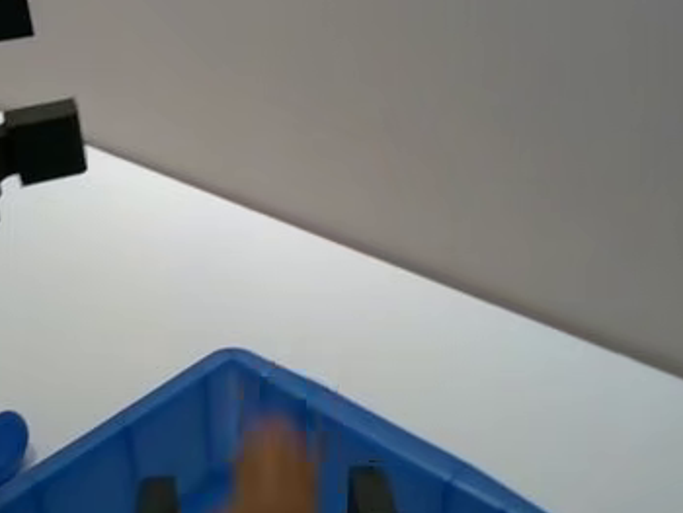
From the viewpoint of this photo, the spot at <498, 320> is 0.525 m away.
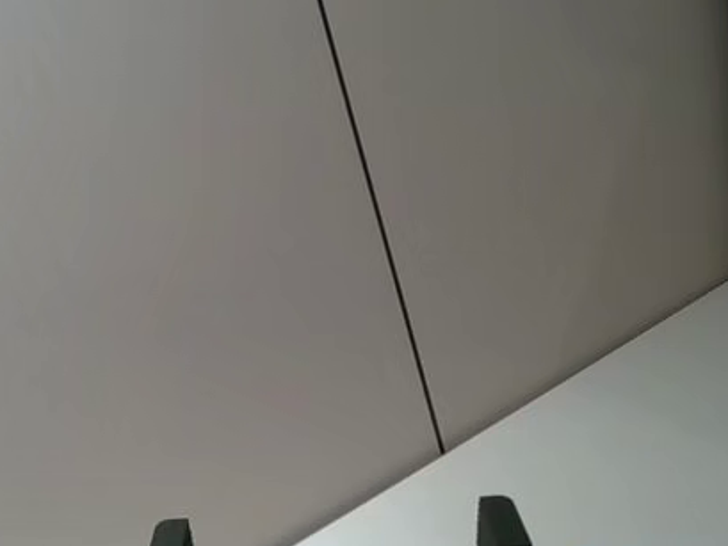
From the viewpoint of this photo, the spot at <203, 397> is 0.487 m away.
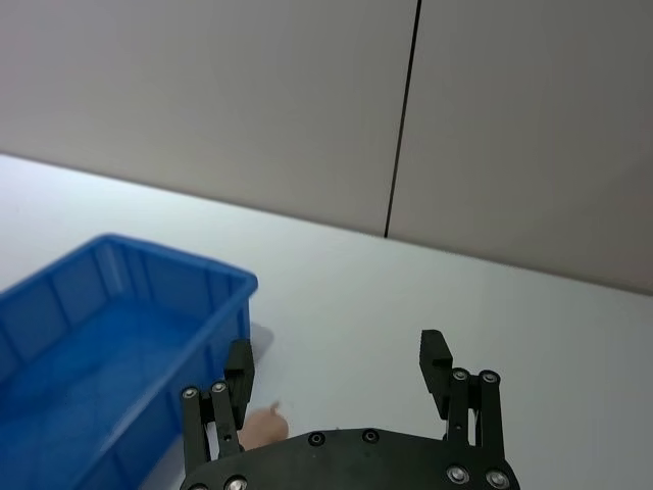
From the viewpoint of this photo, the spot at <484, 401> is 0.140 m away.
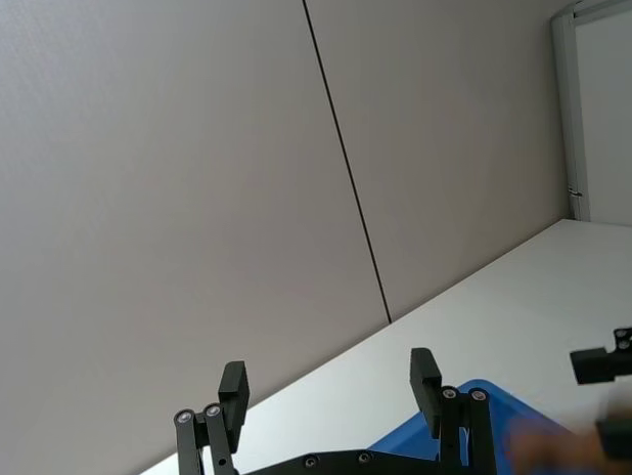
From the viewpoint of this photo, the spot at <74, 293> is 0.404 m away.
